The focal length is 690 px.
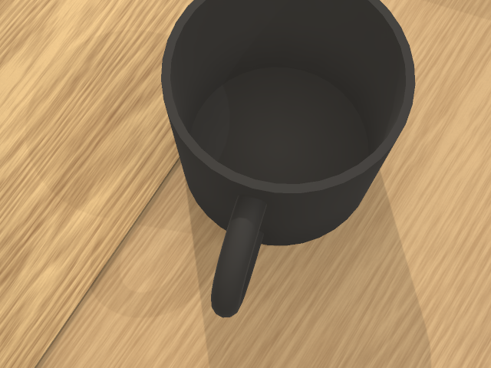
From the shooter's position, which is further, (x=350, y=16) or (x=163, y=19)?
(x=163, y=19)

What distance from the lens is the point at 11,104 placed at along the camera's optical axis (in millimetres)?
302

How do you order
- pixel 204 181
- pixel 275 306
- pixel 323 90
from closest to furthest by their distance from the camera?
pixel 204 181 < pixel 275 306 < pixel 323 90

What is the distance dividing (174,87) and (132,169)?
6.8 centimetres

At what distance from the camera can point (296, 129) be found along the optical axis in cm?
29.4

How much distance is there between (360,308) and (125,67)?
0.479ft

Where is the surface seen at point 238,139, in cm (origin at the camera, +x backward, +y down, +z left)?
(-29.3, -1.9, 0.3)

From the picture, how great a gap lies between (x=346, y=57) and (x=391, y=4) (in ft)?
0.210

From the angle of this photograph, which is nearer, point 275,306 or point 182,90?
point 182,90

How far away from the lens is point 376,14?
0.233m

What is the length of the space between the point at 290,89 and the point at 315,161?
0.035 metres

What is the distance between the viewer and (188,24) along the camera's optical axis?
232 mm

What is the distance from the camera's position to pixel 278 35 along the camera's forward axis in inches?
10.89

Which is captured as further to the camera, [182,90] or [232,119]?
[232,119]

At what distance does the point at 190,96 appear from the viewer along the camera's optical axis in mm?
274

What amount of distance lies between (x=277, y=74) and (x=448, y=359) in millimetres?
138

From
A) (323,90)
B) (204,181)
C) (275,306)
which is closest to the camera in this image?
(204,181)

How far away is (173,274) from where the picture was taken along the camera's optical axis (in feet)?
0.926

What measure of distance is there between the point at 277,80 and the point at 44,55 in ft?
0.345

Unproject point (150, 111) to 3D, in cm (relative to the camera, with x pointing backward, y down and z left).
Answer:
(-30.1, -3.2, 4.1)

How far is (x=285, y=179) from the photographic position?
28.7 cm

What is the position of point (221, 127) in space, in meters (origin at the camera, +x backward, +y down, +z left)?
(-0.294, -0.024, 0.010)

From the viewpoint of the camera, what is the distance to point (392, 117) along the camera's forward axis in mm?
239
